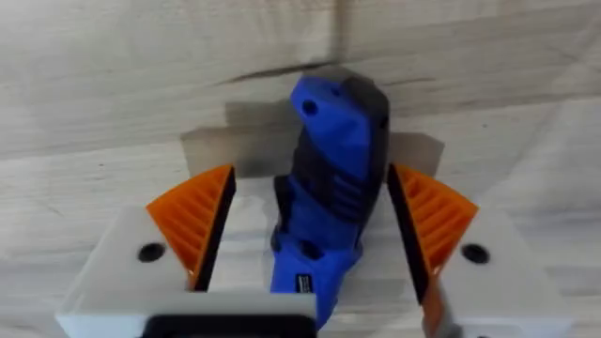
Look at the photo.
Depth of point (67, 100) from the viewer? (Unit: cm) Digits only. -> 18.7
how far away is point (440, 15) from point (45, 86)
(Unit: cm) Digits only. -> 20.3
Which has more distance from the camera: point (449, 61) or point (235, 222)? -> point (235, 222)
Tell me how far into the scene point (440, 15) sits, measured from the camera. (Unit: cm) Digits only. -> 15.5
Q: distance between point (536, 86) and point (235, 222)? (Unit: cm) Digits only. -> 19.4
